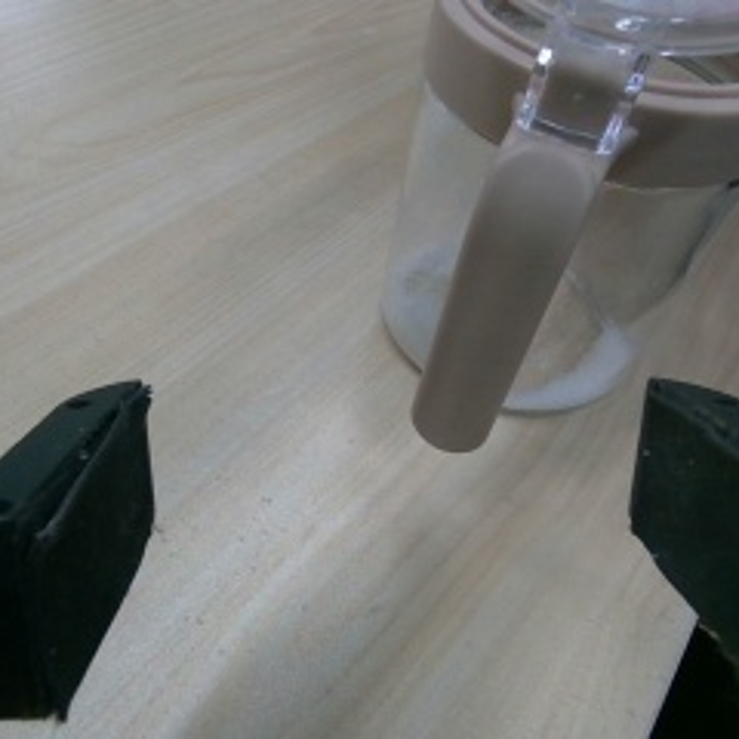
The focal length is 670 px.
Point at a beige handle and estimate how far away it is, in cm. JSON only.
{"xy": [543, 180], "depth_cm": 10.8}
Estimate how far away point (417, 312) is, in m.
0.184
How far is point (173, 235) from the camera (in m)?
0.221
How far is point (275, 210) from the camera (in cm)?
23.6
